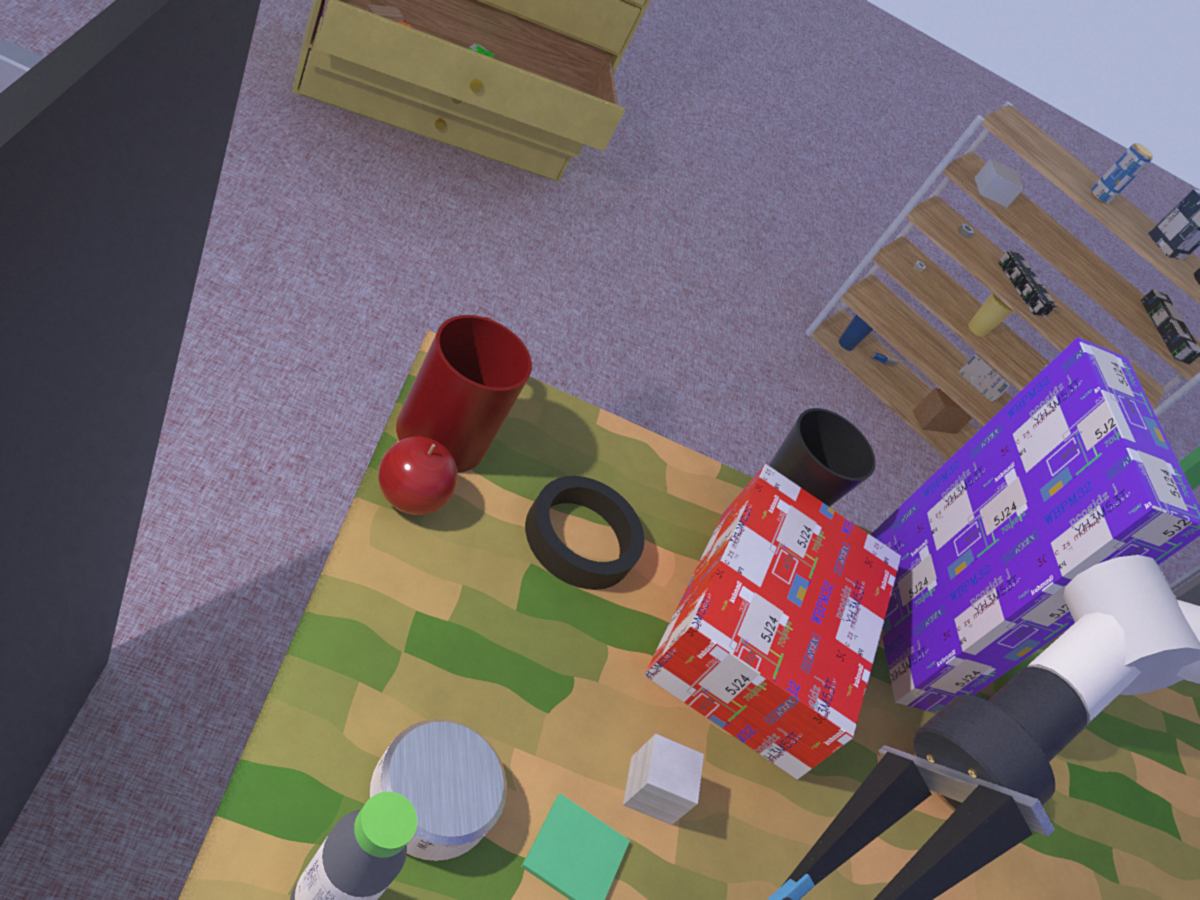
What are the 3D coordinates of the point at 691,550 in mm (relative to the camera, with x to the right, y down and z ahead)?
(83, 91, 966)

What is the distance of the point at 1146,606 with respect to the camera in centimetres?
61.0

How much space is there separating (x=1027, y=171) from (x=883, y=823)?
4313mm

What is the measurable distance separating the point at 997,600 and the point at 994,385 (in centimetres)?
200.7

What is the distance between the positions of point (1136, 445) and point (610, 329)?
5.823 feet

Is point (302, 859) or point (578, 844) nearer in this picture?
point (302, 859)

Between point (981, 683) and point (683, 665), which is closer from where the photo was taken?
point (683, 665)

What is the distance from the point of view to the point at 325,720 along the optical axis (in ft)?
2.352

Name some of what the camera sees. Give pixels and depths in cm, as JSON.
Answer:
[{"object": "box", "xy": [1028, 525], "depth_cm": 86.4}]

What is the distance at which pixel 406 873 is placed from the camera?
2.219 feet

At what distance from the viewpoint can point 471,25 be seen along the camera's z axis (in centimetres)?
252.3

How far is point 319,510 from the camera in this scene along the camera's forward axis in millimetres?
1841

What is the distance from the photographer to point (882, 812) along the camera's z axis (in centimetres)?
59.6

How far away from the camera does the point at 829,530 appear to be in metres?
0.942

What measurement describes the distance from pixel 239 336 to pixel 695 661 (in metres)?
1.454

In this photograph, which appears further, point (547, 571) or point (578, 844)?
point (547, 571)

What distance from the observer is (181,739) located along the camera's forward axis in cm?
149.9

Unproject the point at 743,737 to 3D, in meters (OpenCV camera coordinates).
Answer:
(0.114, 0.229, 0.850)
